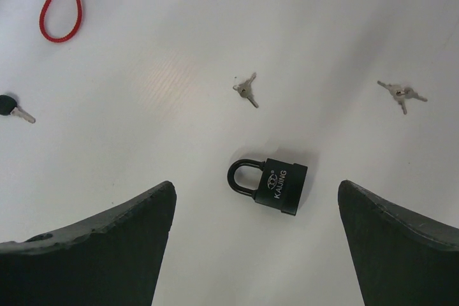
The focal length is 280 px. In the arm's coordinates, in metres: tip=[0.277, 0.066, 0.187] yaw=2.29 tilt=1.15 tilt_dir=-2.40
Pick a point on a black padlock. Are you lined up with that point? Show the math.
Black padlock: at (277, 194)
Spot straight below the gripper: (264, 208)
Error right in the picture ≈ 0.015 m
Error up in the picture ≈ 0.014 m
Picture right, in the arm's axes = (cos(yaw), sin(yaw)) = (cos(2.29), sin(2.29)) = (-0.659, 0.752)
Picture up, in the arm's axes = (-sin(yaw), cos(yaw)) = (-0.752, -0.659)
Move = error right * picture right + error up * picture up = 0.015 * (-0.659, 0.752) + 0.014 * (-0.752, -0.659) = (-0.020, 0.002) m
Goal = tip + move = (0.277, 0.066) + (-0.020, 0.002) = (0.257, 0.068) m
Distance to move = sqrt((-0.020)^2 + 0.002^2) = 0.02010 m
Lined up (within 0.02 m)? 0.02010 >= 0.02, so no
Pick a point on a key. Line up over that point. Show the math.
Key: at (5, 108)
Spot straight below the gripper: (264, 208)
Error right in the picture ≈ -0.346 m
Error up in the picture ≈ 0.135 m
Picture right, in the arm's axes = (cos(yaw), sin(yaw)) = (cos(2.29), sin(2.29)) = (-0.659, 0.752)
Picture up, in the arm's axes = (-sin(yaw), cos(yaw)) = (-0.752, -0.659)
Move = error right * picture right + error up * picture up = -0.346 * (-0.659, 0.752) + 0.135 * (-0.752, -0.659) = (0.126, -0.349) m
Goal = tip + move = (0.277, 0.066) + (0.126, -0.349) = (0.403, -0.283) m
Distance to move = sqrt(0.126^2 + (-0.349)^2) = 0.371 m
Already lined up (within 0.02 m)? 0.371 >= 0.02, so no
